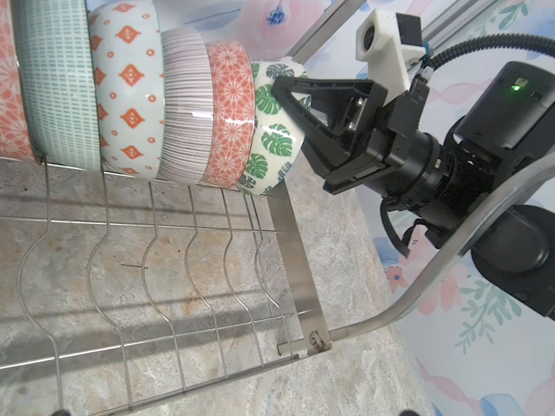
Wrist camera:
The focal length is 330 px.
The spot at pixel (259, 76) vs the spot at pixel (554, 308): how much deeper into the scene is the first (centimetres)? 5.2 cm
how far away is the spot at pixel (129, 15) from the spot at pixel (463, 413)
Report lengths in centimetres. 64.9 cm
distance from camera to the spot at pixel (129, 15) (centimetres)? 20.0 cm
How long would a straight line from the spot at pixel (209, 175) to the spot at pixel (204, 336) be (centimetres)? 13.7 cm
Which is closest to the camera between the spot at pixel (463, 413) and the spot at pixel (204, 336)? The spot at pixel (204, 336)
Is the spot at pixel (209, 175) less than 14 cm out from the lens? Write 1 for yes and 0 for no. 0
